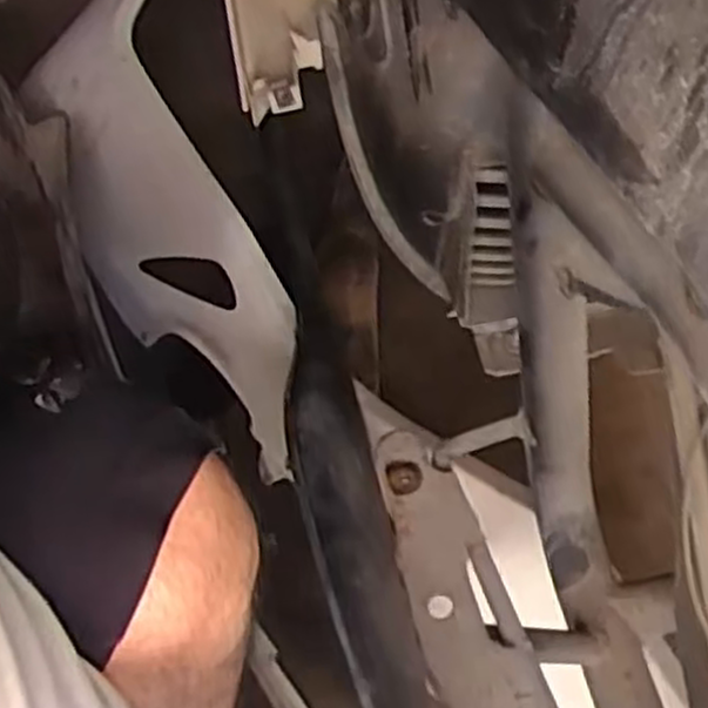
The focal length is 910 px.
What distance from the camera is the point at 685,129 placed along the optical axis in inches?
12.64

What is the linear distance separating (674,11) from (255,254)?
0.613 m

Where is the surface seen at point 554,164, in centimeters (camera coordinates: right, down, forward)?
(9.0, -8.5, 40.5)

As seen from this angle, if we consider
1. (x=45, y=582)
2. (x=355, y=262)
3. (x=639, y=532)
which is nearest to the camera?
(x=45, y=582)

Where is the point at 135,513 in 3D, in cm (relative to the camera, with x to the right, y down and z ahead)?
(-7.2, 5.3, 30.4)

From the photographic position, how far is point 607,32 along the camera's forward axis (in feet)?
1.095

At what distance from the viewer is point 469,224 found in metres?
0.583

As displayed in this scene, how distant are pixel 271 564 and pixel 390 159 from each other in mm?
374

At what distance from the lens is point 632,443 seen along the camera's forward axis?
2.758 ft

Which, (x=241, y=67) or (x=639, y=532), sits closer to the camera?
(x=241, y=67)

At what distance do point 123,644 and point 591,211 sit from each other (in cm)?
25.3

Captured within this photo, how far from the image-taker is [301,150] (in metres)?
0.957

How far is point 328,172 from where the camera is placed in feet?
3.128

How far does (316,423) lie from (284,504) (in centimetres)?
12.9

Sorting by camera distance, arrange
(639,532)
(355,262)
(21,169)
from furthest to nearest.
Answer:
(21,169), (355,262), (639,532)

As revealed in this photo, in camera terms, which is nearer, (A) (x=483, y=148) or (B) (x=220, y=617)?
(B) (x=220, y=617)

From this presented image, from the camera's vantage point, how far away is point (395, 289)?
0.954 metres

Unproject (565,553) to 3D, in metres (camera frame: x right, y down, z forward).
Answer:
(0.132, 0.125, 0.569)

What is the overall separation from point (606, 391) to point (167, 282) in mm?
444

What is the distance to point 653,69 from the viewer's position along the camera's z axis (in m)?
0.324

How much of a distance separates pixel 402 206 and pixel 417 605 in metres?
0.277

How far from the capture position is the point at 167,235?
91.4cm
